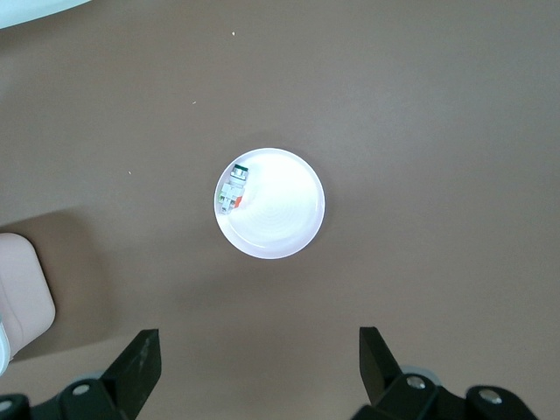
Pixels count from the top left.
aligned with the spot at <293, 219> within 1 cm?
nope
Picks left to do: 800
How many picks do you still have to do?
800 picks
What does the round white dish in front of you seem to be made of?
It looks like it's made of plastic, though I can't be certain.
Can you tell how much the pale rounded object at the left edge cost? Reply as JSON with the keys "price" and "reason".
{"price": null, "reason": "The photo doesn't show what it cost, so I can't tell."}
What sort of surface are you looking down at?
A plain, smooth greyish-brown surface
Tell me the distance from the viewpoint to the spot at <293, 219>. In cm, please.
57.0 cm
